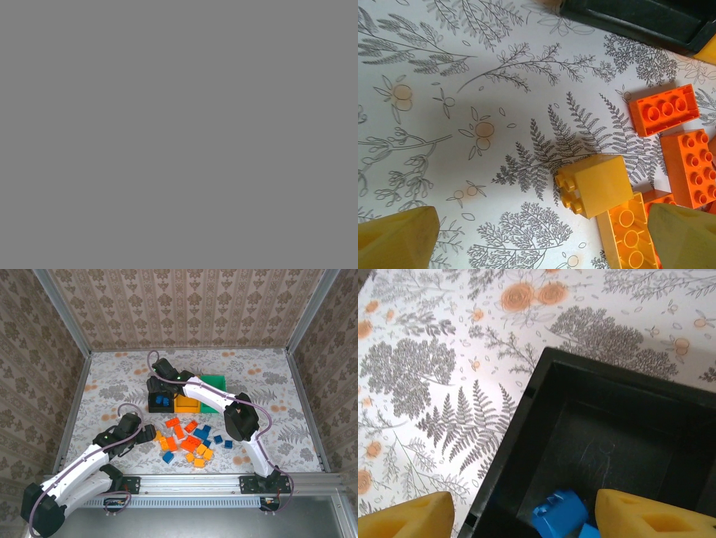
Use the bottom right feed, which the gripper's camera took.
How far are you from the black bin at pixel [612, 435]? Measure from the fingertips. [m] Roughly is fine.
The gap from the gripper tips to the black bin at pixel [612, 435] is around 0.14 m.

